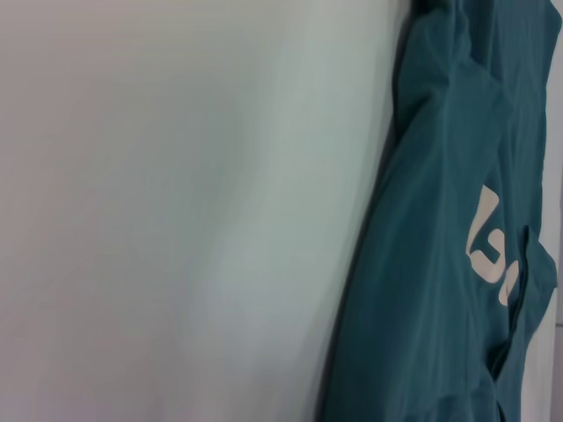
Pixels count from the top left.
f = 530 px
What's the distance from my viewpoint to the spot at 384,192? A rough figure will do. Approx. 23 cm
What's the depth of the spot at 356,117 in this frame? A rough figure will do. Approx. 22 cm
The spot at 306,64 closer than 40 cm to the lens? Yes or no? Yes
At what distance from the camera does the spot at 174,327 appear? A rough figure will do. Approx. 13 cm
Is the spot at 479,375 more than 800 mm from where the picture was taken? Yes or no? No
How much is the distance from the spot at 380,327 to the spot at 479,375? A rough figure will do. Approx. 18 cm
